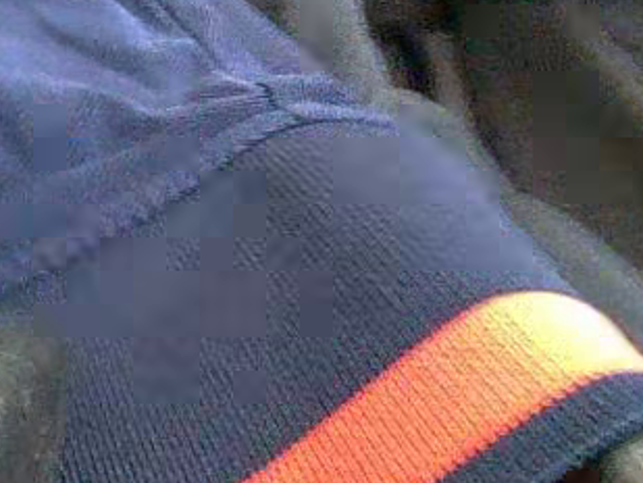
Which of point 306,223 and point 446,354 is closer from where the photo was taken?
point 446,354

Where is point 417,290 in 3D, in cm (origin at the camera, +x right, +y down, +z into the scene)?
(1.0, 0.5, 8.9)

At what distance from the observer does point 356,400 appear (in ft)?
0.282

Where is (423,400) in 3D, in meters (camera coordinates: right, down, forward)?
(0.009, 0.015, 0.081)

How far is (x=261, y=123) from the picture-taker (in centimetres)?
11.8

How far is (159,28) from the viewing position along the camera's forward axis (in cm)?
13.5

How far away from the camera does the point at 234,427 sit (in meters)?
0.092

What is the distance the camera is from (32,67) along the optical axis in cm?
12.1

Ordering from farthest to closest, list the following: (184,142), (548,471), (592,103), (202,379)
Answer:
(592,103) → (184,142) → (202,379) → (548,471)

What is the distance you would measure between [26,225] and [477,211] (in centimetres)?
5.9

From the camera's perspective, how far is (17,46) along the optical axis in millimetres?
124

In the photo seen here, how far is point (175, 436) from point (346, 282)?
26mm

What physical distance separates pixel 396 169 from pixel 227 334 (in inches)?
1.14

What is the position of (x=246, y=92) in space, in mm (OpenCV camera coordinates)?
(-11, -21, 122)

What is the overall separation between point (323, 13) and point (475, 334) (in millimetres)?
97

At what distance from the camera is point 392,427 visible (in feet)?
0.268

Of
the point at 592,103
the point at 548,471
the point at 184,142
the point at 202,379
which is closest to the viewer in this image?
the point at 548,471

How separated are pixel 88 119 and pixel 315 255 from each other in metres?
0.042

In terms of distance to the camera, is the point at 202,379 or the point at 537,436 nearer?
the point at 537,436

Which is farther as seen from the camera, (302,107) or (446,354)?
(302,107)

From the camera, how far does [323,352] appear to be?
3.58 inches

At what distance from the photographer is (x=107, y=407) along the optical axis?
0.097 m
